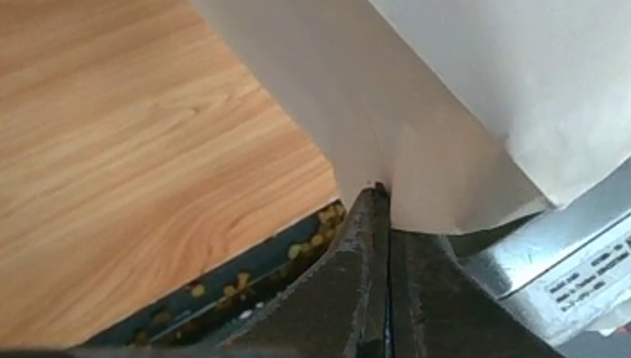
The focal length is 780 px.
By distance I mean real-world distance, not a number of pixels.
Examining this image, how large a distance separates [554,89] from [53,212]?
0.885 ft

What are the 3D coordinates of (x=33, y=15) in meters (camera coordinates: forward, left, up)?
(0.299, 0.104, 0.062)

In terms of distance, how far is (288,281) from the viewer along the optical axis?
0.420 metres

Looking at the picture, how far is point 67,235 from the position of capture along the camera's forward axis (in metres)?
0.346

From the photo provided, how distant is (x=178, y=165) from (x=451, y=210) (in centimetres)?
23.9

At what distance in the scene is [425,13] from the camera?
11.2 cm

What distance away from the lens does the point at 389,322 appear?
3.64 inches

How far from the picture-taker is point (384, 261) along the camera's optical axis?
0.349 feet

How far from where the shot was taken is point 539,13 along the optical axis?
11.0 centimetres

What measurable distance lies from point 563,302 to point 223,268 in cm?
27.0

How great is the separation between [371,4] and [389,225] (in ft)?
0.111

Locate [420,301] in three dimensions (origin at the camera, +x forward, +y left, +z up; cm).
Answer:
(9.1, -1.2, -1.4)

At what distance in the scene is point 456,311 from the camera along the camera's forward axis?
0.088 metres

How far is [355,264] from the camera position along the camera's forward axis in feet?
0.340

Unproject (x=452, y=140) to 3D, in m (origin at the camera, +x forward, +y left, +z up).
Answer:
(0.119, -0.021, 0.006)

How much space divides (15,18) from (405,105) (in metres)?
0.218

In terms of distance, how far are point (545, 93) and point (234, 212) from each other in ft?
0.909

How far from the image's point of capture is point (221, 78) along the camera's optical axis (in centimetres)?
34.3
